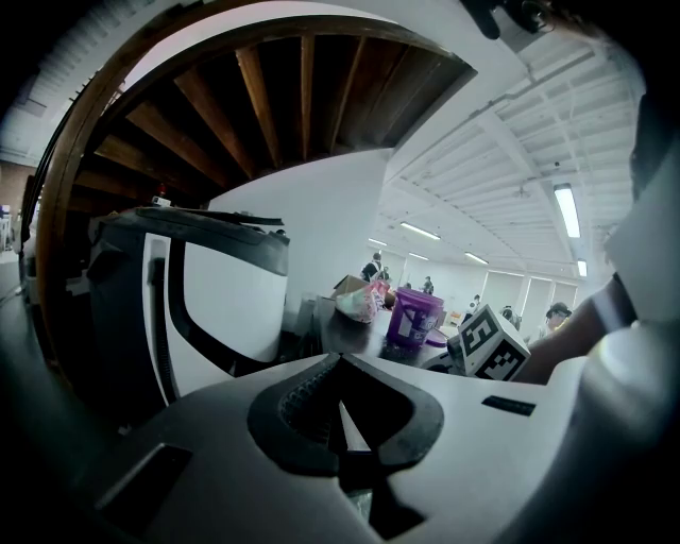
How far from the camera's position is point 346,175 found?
154.8 cm

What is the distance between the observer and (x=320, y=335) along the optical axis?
0.41 m

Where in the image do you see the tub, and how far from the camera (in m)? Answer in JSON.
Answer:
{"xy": [411, 316], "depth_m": 0.455}

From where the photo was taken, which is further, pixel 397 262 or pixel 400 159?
pixel 397 262

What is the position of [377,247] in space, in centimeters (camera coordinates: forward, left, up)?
(517.4, -131.1, 87.8)

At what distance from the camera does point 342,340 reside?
0.41 meters

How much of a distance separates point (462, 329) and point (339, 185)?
5.569 feet

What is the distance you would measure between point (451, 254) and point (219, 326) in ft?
19.33

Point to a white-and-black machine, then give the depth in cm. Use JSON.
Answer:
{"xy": [214, 309], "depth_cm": 32.5}

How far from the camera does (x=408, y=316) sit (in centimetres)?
46.1

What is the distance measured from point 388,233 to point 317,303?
455.2cm

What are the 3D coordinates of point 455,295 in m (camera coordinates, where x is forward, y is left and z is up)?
(4.672, -3.931, -0.749)

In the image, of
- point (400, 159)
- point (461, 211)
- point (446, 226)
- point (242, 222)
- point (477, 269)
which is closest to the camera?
point (242, 222)

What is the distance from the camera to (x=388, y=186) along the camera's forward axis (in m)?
2.39

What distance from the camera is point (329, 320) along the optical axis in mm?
521

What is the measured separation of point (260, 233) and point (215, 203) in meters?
1.49

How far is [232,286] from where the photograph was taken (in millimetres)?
342

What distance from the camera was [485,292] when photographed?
12.999ft

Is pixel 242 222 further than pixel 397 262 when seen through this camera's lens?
No
